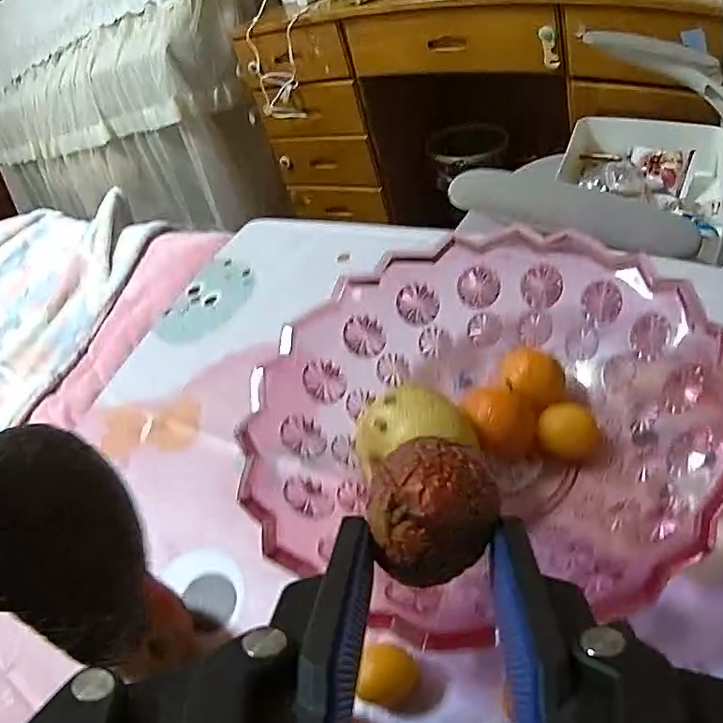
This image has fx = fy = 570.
* **closest between the orange at (503, 420) and the brown wrinkled fruit at (435, 497):** brown wrinkled fruit
* **the brown wrinkled fruit at (435, 497) width, estimated (meters):** 0.028
